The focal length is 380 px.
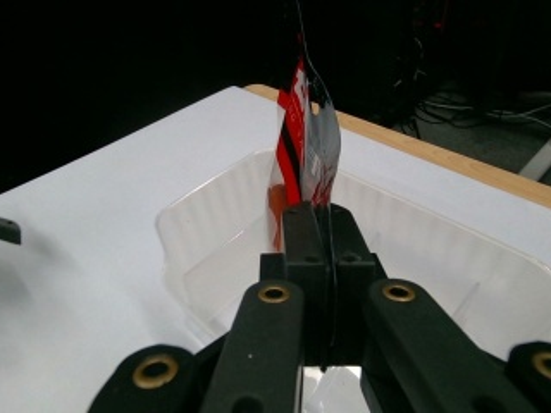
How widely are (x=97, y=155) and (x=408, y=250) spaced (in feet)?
1.39

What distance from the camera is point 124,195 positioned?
0.44m

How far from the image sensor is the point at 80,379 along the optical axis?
27.9cm

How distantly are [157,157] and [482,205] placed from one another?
39.0 centimetres

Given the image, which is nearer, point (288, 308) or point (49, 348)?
point (288, 308)

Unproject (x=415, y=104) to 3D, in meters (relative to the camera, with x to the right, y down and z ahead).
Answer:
(0.722, -0.528, 1.908)

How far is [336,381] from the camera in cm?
26.3

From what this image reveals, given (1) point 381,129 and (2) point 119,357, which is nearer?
(2) point 119,357

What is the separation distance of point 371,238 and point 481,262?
0.08 m

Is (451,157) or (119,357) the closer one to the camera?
(119,357)

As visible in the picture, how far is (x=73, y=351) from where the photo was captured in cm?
29.6

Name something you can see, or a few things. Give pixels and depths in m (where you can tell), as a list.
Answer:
- packet (309, 129)
- tub (470, 265): 0.242 m

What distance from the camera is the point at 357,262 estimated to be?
0.08m

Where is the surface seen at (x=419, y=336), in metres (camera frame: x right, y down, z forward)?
(0.023, 0.020, 0.058)

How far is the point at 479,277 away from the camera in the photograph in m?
0.24

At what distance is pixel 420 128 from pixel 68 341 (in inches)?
69.59

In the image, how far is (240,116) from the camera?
55.7cm

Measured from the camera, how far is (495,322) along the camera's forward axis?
24.6cm
